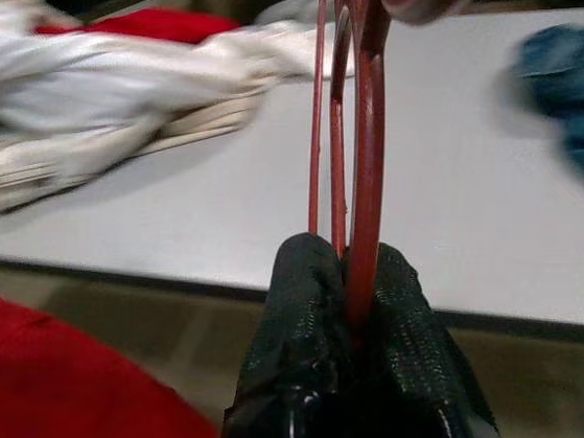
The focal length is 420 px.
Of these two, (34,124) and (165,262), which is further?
(34,124)

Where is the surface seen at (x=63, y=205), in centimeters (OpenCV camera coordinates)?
(-19.9, -1.2, 37.5)

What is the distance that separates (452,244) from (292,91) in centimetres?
30.4

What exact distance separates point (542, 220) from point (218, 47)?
45.7cm

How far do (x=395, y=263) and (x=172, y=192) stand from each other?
314 millimetres

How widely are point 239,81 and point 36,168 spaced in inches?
10.02

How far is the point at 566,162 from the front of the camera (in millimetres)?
294

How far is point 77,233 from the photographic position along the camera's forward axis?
33.8 centimetres

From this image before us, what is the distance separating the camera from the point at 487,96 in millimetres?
398

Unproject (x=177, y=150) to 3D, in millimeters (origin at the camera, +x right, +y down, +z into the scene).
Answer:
(-113, -68, 422)

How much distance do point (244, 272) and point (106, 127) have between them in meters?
0.238

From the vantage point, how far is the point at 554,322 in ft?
0.668

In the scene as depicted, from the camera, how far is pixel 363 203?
0.209ft

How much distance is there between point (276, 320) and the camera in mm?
63

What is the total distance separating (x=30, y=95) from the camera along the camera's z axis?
1.232ft

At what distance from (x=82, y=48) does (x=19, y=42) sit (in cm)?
4.8

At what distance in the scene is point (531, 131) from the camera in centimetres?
33.4

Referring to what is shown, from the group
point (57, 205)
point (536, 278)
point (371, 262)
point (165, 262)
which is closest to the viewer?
point (371, 262)

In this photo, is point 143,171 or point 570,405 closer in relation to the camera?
point 143,171

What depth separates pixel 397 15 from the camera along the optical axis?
59 mm

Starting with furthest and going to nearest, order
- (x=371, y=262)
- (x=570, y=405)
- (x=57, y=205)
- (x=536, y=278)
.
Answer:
(x=570, y=405) > (x=57, y=205) > (x=536, y=278) > (x=371, y=262)

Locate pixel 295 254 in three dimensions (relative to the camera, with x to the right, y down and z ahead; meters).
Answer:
(0.001, 0.006, 0.076)

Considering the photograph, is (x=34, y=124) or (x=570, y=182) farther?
(x=34, y=124)
